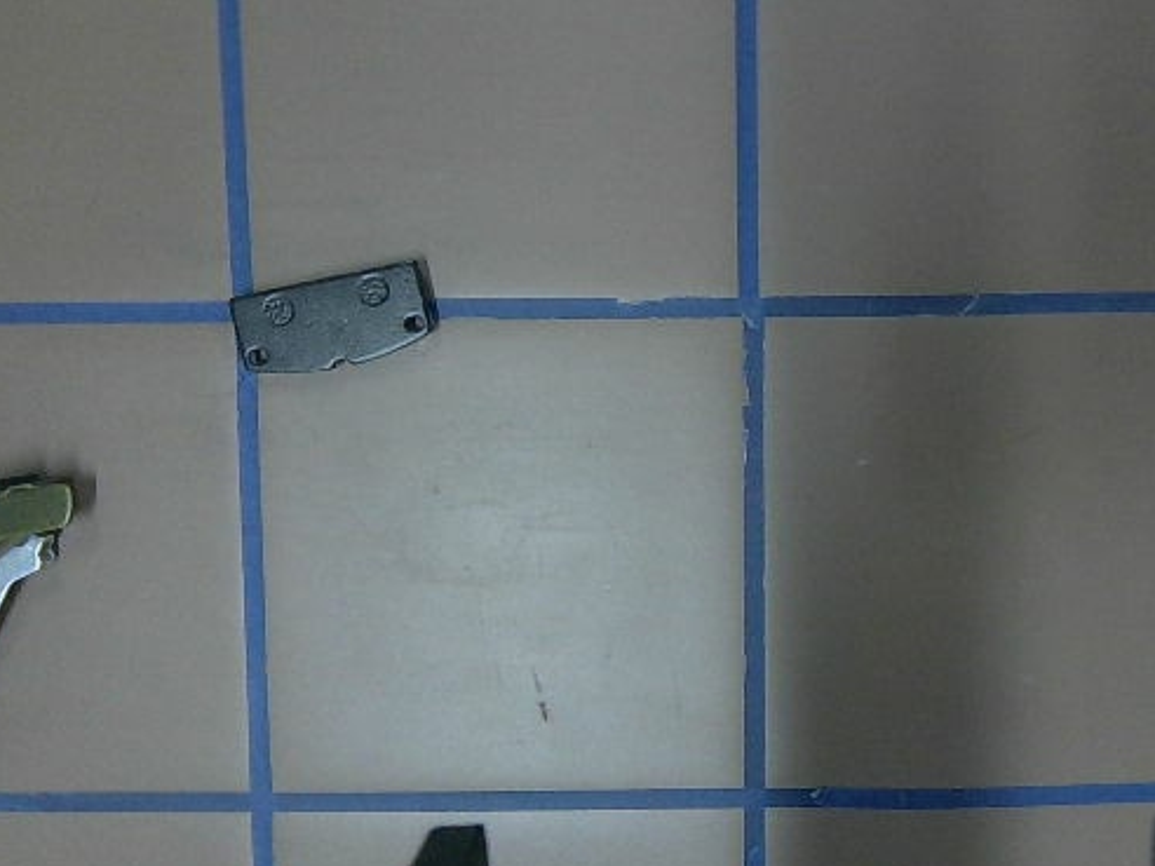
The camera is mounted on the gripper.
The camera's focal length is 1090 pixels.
> How long is the pad plate in reality? Reply in plain English.
around 9.3 cm
> For a 2 cm opening, is the pad plate narrow enough?
no
> How far from the camera would you say the pad plate is? Reply in plain English.
Its depth is about 50.6 cm.
